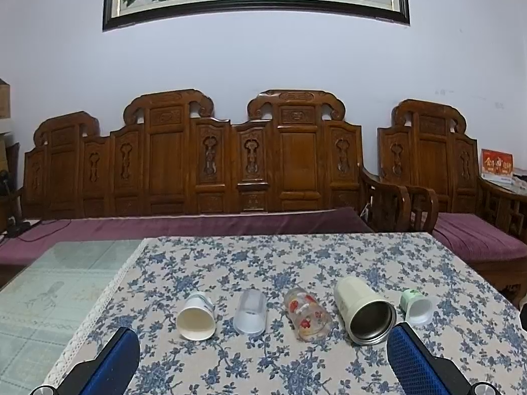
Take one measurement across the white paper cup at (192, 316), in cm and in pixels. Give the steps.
Physical size ≈ 6.8 cm
Edge pixels: (176, 316), (214, 316)
Size in the image = 214 - 176 = 38 px
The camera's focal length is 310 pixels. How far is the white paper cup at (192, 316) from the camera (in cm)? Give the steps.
Depth = focal length * physical size / size in the image = 310 * 6.8 / 38 = 55.5 cm
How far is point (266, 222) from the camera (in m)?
1.481
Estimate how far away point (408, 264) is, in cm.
80.1
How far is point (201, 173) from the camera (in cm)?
162.1
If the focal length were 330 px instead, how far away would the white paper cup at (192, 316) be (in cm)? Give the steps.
Depth = focal length * physical size / size in the image = 330 * 6.8 / 38 = 59.1 cm
